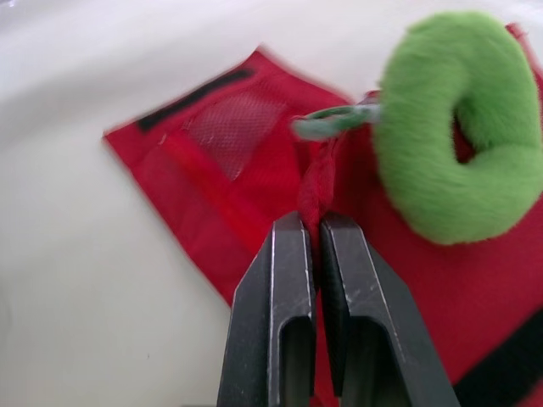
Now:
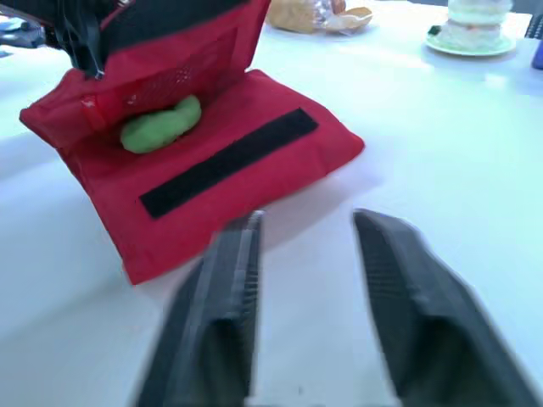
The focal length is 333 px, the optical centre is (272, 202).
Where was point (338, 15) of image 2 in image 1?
out of view
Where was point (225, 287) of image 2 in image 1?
on the gripper
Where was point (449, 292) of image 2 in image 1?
on the gripper
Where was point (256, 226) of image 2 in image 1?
on the gripper
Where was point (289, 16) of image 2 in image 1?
out of view
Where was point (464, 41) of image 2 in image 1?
out of view
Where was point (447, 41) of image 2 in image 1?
out of view
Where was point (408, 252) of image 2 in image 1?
on the gripper
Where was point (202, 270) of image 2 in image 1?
on the gripper
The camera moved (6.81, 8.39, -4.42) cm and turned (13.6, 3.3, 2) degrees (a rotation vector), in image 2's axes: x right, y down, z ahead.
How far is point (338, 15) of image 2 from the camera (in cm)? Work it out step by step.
In image 1: out of view, so can't triangulate
Depth ≈ 53.2 cm
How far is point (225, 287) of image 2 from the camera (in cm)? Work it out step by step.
In image 1: it moves with the camera, so can't triangulate
Depth ≈ 6.2 cm
